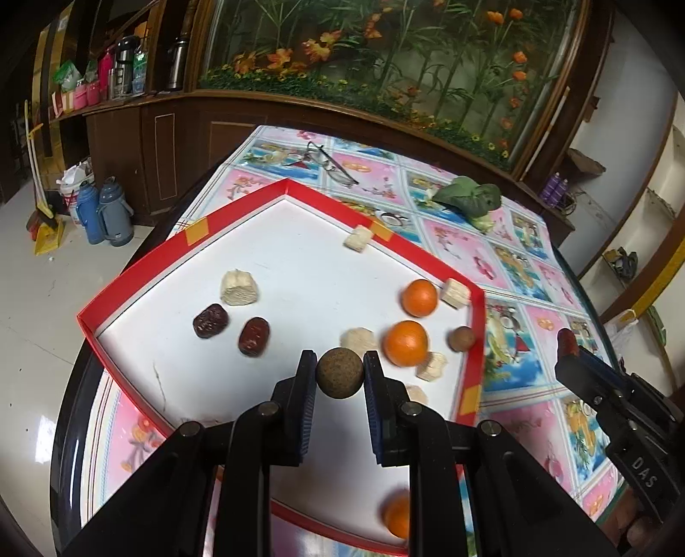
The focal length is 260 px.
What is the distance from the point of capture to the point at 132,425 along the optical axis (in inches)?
4.05

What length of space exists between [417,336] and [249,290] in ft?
0.381

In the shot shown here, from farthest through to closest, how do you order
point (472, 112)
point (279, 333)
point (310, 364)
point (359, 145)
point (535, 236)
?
point (472, 112)
point (535, 236)
point (359, 145)
point (279, 333)
point (310, 364)

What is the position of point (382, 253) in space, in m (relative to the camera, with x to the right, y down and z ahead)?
(0.044, -0.038, 0.269)

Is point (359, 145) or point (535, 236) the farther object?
point (535, 236)

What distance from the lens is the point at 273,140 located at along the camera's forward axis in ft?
1.331

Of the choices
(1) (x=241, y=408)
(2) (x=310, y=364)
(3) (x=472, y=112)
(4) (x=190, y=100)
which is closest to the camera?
(2) (x=310, y=364)

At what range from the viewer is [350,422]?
0.488 ft

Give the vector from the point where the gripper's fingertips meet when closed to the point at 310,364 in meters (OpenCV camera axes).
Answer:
(-0.012, -0.004, -0.025)

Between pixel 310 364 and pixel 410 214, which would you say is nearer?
pixel 310 364

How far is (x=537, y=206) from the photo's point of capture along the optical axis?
1.110m

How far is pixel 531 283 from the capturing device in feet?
1.176

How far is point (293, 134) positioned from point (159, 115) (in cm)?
90.0

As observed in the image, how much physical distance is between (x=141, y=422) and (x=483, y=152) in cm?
151.2

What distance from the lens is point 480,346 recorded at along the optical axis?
198 mm

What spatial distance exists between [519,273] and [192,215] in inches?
18.42

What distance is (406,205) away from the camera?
0.381m

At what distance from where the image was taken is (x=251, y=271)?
0.661 ft

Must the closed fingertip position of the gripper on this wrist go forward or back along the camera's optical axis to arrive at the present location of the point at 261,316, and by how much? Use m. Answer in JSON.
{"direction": "forward", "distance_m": 0.047}

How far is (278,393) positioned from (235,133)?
4.051 feet

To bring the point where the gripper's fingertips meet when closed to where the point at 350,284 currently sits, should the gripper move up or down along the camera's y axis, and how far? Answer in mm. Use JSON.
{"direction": "up", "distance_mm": 40}

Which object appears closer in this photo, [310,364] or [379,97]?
[310,364]

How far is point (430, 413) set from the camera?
0.075m

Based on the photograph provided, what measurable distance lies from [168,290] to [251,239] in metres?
0.089

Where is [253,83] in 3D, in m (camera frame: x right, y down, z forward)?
(-0.367, -0.883, 0.830)

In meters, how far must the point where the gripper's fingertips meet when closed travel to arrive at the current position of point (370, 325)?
0.077

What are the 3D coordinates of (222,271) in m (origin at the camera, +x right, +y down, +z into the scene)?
(-0.091, -0.015, 0.192)
